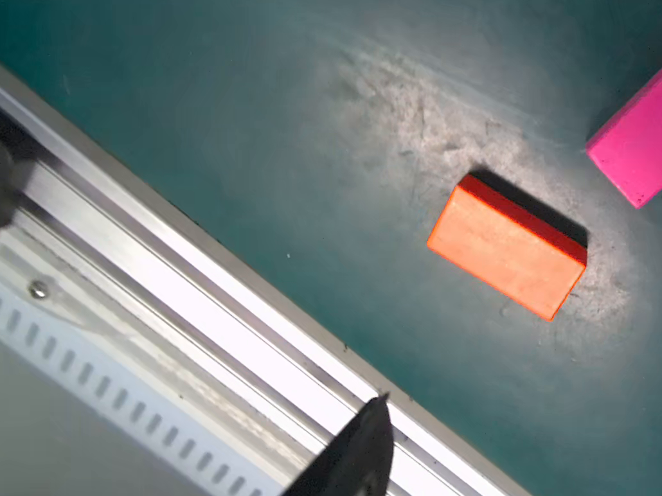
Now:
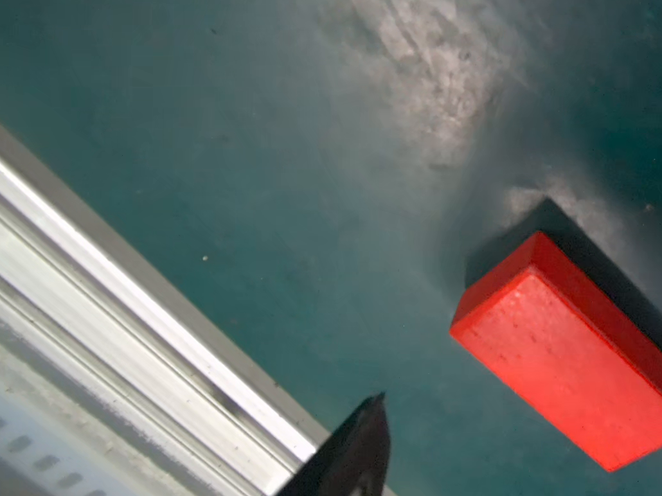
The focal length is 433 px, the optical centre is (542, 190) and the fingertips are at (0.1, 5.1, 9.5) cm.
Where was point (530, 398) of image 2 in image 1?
[482, 276]
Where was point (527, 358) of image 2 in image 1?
[474, 248]
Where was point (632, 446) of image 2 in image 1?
[556, 296]
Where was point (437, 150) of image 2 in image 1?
[400, 143]
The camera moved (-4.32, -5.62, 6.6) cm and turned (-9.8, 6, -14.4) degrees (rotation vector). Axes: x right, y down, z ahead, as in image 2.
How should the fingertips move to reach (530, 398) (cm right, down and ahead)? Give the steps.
Same point in image 1: (482, 276)
Lens distortion: small
With the camera's turn undone = (482, 276) rotated by (9.8, -6, 14.4) degrees = (426, 179)
Disparity in y = 179 - 398 = -219 px
Pixels from centre = 179 - 190 = -11 px
Depth = (focal length * move down - pixels from centre * move ahead) / disparity = (433 * (-5.62) - (-11) * 6.6) / (-219) = (-2433.46 - (-72.6)) / (-219) = -2360.86 / (-219) = 10.8 cm
Right of the camera ~ -0.3 cm
Down from the camera ~ 4.9 cm
Offset = (right, down, depth) - fingertips = (-0.3, 4.9, 10.8) - (0.1, 5.1, 9.5) = (-0.4, -0.2, 1.3) cm
Between the fingers? maybe
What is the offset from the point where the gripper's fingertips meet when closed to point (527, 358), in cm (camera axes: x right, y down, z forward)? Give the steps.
Same point in image 1: (474, 248)
Lens distortion: small
With the camera's turn undone = (474, 248) rotated by (9.8, -6, 14.4) degrees = (424, 150)
Disparity in y = 150 - 358 = -208 px
Pixels from centre = 150 - 190 = -40 px
Depth = (focal length * move down - pixels from centre * move ahead) / disparity = (433 * (-5.62) - (-40) * 6.6) / (-208) = (-2433.46 - (-264)) / (-208) = -2169.46 / (-208) = 10.4 cm
Right of the camera ~ -0.3 cm
Down from the camera ~ 3.8 cm
Offset = (right, down, depth) - fingertips = (-0.3, 3.8, 10.4) - (0.1, 5.1, 9.5) = (-0.4, -1.3, 0.9) cm
Between the fingers? maybe
